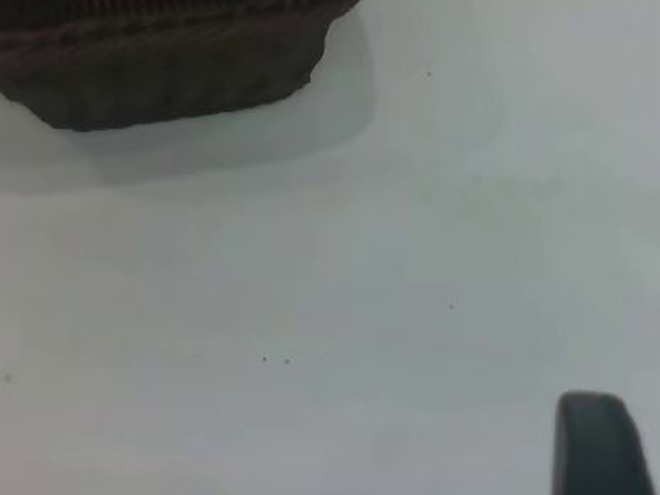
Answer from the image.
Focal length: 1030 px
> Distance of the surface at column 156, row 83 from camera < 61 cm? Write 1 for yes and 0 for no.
1
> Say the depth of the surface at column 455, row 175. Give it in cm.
I'd estimate 50.5 cm.
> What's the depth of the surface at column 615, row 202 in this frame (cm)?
49.9 cm or so.
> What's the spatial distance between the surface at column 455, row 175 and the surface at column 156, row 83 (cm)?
About 15.1 cm, straight-line.
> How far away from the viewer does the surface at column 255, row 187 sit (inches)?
About 19.7 in from the camera.
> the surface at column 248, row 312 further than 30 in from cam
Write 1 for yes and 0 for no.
0
